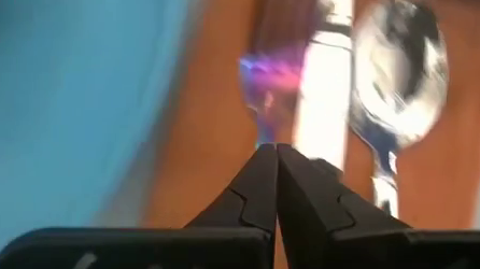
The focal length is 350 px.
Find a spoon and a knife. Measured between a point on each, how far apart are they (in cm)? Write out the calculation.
Spoon: pixel (398, 45), depth ~ 13.5 cm
Knife: pixel (320, 130), depth ~ 13.0 cm
Offset across the image ~ 4.5 cm
Depth offset = 13.5 - 13.0 = 0.5 cm
Straight-line distance = sqrt(offset across the image**2 + depth offset**2) = sqrt(4.5**2 + 0.5**2) = 4.5 cm
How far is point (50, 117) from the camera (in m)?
0.126
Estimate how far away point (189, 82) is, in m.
0.133
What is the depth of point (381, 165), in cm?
13.3
